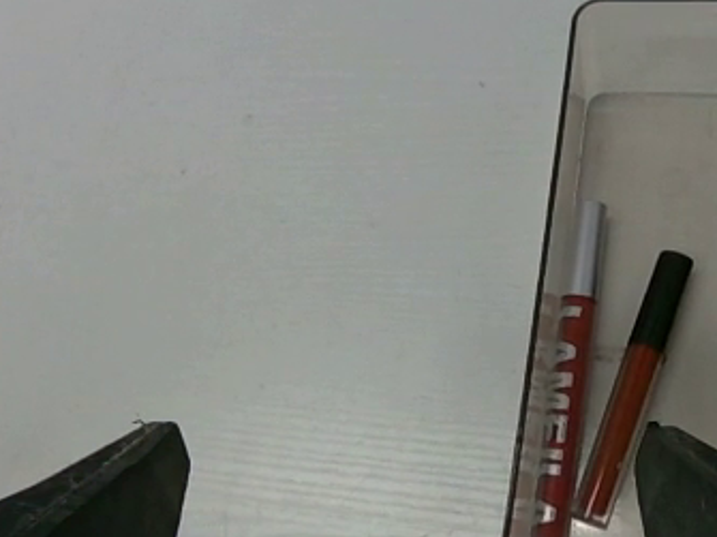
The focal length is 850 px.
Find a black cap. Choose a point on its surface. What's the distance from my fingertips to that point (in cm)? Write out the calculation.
Where the fingertips would meet: pixel (405, 442), depth: about 14.9 cm
Black cap: pixel (660, 302), depth: about 30.9 cm
Ahead = object depth - fingertip depth = 30.9 - 14.9 = 16.0 cm
Right of the fingertips: about 9.3 cm
Down from the fingertips: about -2.9 cm
Straight-line distance = sqrt(ahead^2 + right^2 + down^2) = sqrt(16.0^2 + 9.3^2 + (-2.9)^2) = 18.7 cm
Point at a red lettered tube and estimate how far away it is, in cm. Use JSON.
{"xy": [563, 390], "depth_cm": 30.5}
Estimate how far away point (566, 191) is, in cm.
33.4
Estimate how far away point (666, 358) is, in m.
0.314
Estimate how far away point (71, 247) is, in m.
0.392
